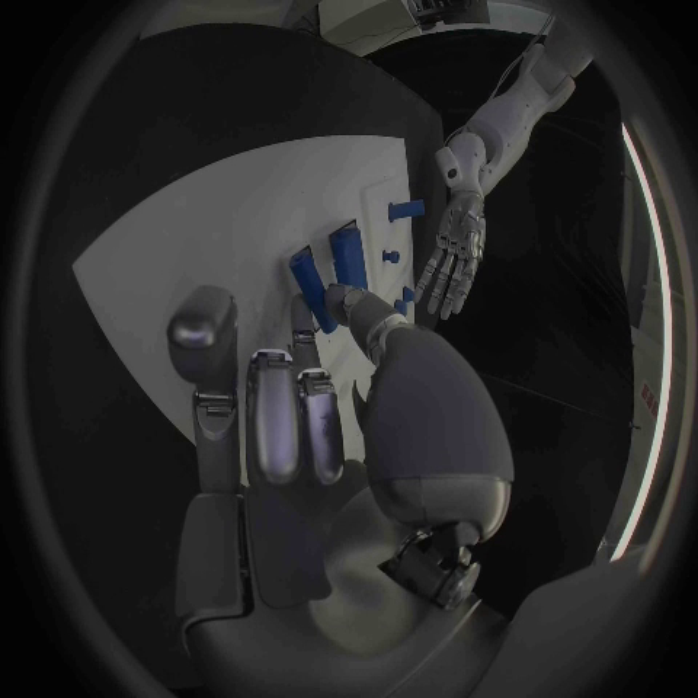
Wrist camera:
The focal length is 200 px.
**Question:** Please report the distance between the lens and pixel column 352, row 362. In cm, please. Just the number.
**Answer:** 26.2

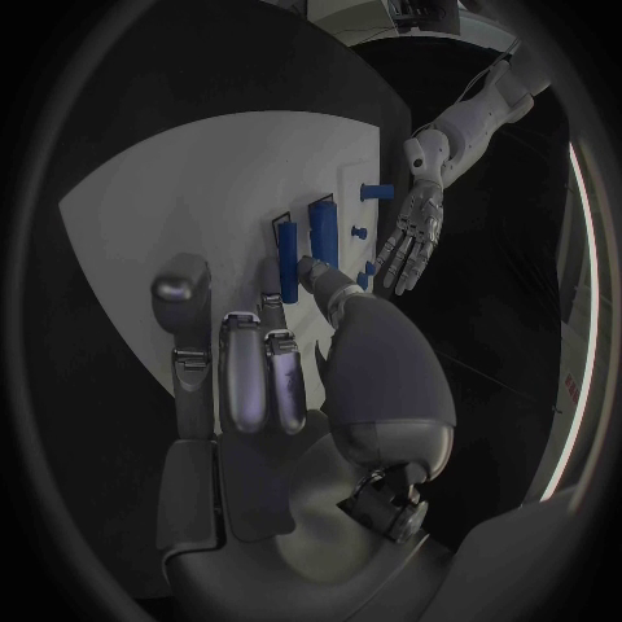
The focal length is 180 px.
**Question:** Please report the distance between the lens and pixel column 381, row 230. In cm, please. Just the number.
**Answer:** 39.0

